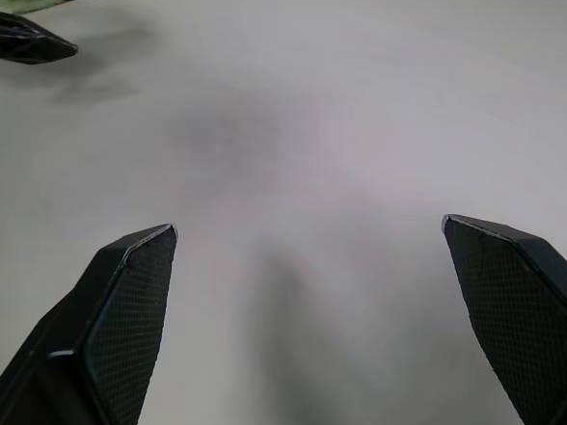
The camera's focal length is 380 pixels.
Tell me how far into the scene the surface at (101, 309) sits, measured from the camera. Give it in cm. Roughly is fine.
6 cm.
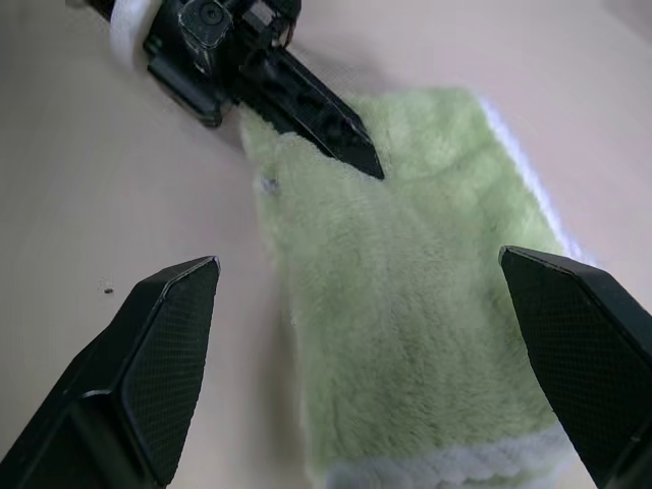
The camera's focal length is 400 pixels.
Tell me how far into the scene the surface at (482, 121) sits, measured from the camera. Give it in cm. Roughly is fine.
19 cm.
